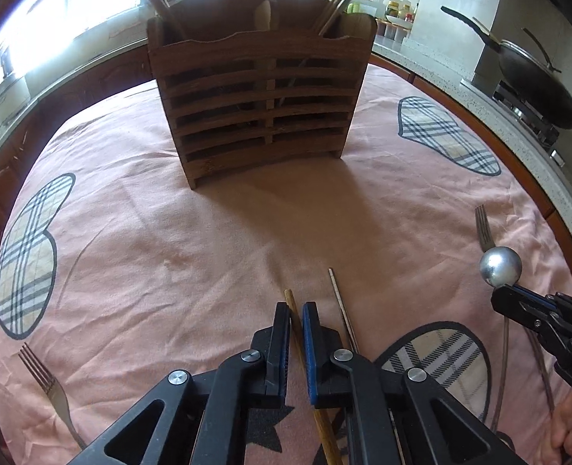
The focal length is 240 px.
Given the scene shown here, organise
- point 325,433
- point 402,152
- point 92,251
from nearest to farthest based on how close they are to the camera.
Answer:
point 325,433, point 92,251, point 402,152

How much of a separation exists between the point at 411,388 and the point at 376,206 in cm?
14.8

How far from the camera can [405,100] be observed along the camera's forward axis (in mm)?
329

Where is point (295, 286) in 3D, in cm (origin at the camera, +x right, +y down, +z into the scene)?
(0.6, 3.2, 14.0)

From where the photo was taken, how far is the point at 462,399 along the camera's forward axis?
96 millimetres

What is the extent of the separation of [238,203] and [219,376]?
0.129 metres

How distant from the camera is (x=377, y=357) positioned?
11.6cm

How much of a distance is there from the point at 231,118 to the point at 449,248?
0.643 ft

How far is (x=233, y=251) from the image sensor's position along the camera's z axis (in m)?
0.151

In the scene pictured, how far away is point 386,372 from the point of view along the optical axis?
69 millimetres

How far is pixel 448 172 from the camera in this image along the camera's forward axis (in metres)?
0.223

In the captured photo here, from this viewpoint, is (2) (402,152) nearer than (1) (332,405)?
No

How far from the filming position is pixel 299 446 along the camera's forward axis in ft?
0.284

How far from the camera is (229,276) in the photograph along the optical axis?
14.1 centimetres

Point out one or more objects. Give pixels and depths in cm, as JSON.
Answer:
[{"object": "pink tablecloth", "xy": [146, 263], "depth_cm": 14.1}, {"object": "wooden holder", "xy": [259, 101], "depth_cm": 14.6}]

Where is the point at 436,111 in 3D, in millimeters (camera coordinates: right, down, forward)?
(259, -220, 316)

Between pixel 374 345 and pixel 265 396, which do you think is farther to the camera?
pixel 374 345

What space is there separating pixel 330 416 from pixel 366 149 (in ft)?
0.767
